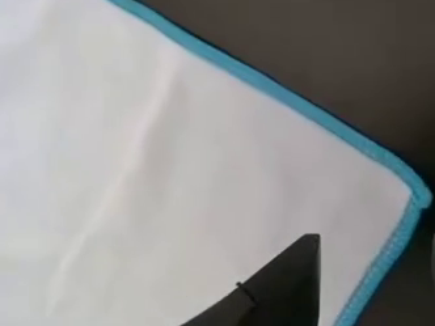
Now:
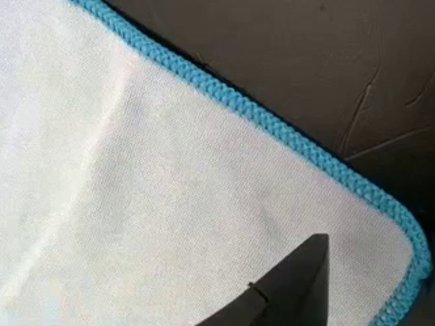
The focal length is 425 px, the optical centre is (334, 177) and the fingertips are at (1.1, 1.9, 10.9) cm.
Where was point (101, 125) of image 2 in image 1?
[150, 114]
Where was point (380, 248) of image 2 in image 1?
[384, 194]
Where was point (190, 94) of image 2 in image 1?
[227, 82]
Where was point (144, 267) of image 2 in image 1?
[183, 240]
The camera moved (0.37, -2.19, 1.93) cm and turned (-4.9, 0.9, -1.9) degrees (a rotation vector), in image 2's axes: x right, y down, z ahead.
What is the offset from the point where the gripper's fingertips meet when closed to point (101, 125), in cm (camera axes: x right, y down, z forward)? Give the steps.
Same point in image 1: (150, 114)
Lens distortion: small
Corrected for the turn = (150, 114) rotated by (4.9, -0.9, 1.9) degrees = (142, 69)
Disparity in y = 69 - 125 = -56 px
Pixels from centre = 69 - 177 = -108 px
Depth = (focal length × move down - pixels from centre × move ahead) / disparity = (425 × (-2.19) - (-108) × 1.93) / (-56) = (-930.75 - (-208.44)) / (-56) = -722.31 / (-56) = 12.9 cm
Right of the camera = (x - centre x) × depth / focal length = (101 - 334) × 12.9 / 425 = -7.1 cm
Down from the camera = (y - centre y) × depth / focal length = (125 - 177) × 12.9 / 425 = -1.6 cm
Offset = (right, down, depth) - fingertips = (-7.1, -1.6, 12.9) - (1.1, 1.9, 10.9) = (-8.2, -3.5, 2.0) cm
Would closing now pinch that exact spot? no
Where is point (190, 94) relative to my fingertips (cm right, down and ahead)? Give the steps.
Same point in image 1: (227, 82)
Lens distortion: small
Corrected for the turn = (227, 82) rotated by (4.9, -0.9, 1.9) degrees = (221, 39)
Disparity in y = 39 - 94 = -55 px
Pixels from centre = 39 - 177 = -138 px
Depth = (focal length × move down - pixels from centre × move ahead) / disparity = (425 × (-2.19) - (-138) × 1.93) / (-55) = (-930.75 - (-266.34)) / (-55) = -664.41 / (-55) = 12.1 cm
Right of the camera = (x - centre x) × depth / focal length = (190 - 334) × 12.1 / 425 = -4.1 cm
Down from the camera = (y - centre y) × depth / focal length = (94 - 177) × 12.1 / 425 = -2.4 cm
Offset = (right, down, depth) - fingertips = (-4.1, -2.4, 12.1) - (1.1, 1.9, 10.9) = (-5.2, -4.3, 1.2) cm
Would closing now pinch that exact spot? no
